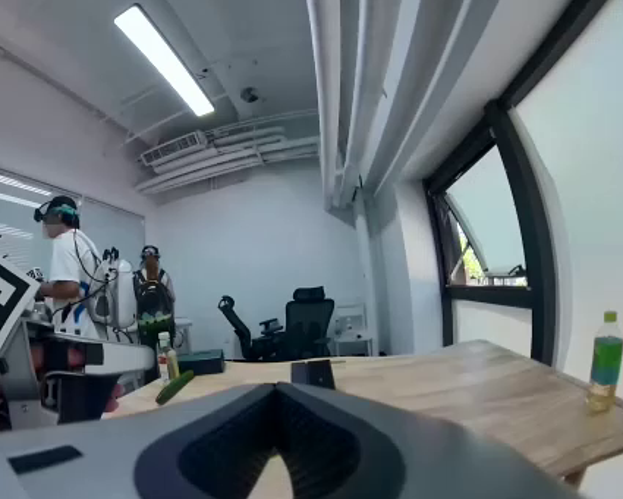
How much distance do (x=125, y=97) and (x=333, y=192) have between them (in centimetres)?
263.5

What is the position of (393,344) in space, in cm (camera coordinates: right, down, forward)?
(86.4, 94.2, 211.4)

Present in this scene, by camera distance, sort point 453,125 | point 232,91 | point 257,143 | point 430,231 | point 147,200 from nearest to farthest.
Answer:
point 453,125 < point 430,231 < point 232,91 < point 257,143 < point 147,200

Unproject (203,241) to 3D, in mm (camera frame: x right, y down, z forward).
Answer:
(-1509, -138, 2862)

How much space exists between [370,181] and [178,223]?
2.68 metres

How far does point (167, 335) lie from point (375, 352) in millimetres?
2017

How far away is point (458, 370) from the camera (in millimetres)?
581

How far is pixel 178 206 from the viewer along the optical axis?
299.0 centimetres

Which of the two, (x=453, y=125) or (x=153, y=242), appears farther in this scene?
(x=153, y=242)

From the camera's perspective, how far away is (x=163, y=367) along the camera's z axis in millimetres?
599

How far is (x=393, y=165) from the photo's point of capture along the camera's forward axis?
169.0cm

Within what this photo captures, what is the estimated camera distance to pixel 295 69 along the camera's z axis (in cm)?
199.0

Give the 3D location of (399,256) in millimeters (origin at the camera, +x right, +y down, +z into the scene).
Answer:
(730, 46, 1815)

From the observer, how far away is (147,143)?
264.5cm

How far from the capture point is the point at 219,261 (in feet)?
9.18

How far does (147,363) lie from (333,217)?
8.965 ft

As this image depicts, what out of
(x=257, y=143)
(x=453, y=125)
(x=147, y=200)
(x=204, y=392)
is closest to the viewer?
(x=204, y=392)

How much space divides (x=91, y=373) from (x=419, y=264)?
180.5 centimetres

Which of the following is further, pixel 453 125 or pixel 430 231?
pixel 430 231

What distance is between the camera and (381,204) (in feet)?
7.16

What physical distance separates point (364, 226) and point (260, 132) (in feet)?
5.42

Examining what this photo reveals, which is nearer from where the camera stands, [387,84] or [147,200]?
[387,84]

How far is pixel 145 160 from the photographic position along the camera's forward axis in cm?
231.4
